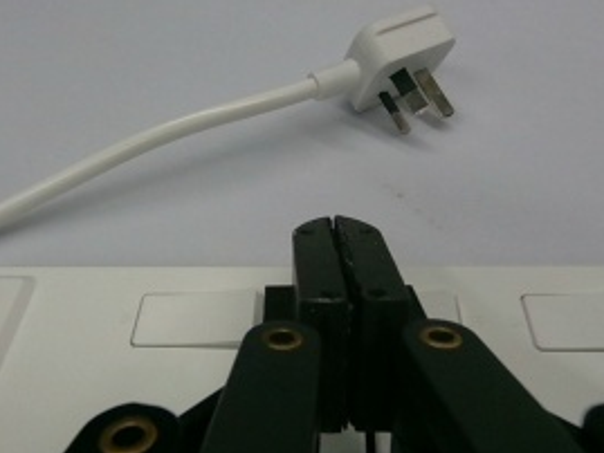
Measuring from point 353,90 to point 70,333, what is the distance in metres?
0.125

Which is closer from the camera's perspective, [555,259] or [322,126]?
[555,259]

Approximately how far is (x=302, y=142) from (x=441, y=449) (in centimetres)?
14.2

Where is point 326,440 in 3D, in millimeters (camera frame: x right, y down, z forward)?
(4, 35, 79)

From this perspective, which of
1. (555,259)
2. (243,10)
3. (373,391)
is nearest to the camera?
(373,391)

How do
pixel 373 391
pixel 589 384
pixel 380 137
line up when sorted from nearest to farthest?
pixel 373 391, pixel 589 384, pixel 380 137

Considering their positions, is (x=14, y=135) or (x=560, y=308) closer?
(x=560, y=308)

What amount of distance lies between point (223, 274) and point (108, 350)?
0.101 feet

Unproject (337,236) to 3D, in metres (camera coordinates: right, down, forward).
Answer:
(0.007, 0.002, 0.098)

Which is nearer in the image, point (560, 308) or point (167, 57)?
point (560, 308)

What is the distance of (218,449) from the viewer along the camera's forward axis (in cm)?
5.0

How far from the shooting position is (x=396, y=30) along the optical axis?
0.555 ft

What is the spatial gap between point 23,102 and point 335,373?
204 millimetres

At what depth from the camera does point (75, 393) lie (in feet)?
0.331

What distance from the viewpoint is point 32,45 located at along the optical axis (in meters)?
0.245

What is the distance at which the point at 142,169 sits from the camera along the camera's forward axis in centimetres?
18.1

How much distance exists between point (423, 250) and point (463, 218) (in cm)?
1.9

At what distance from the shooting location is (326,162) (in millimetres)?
178

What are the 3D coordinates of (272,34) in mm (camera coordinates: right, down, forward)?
(-14, -94, 238)

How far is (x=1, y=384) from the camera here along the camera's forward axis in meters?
0.103

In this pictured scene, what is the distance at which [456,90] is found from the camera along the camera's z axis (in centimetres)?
20.1

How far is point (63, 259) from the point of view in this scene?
0.155 m

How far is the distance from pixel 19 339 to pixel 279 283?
6.3 centimetres
